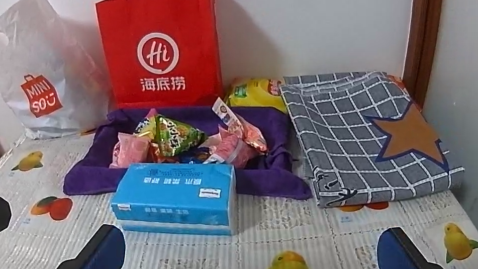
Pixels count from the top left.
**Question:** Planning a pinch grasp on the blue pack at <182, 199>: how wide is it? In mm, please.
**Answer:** 92 mm

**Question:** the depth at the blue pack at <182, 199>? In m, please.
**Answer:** 0.365 m

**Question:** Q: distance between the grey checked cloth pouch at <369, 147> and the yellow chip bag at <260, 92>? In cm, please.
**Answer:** 25.5 cm

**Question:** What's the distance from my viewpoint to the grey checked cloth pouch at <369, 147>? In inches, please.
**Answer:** 19.9 in

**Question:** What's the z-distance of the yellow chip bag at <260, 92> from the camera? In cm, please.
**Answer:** 64.2 cm

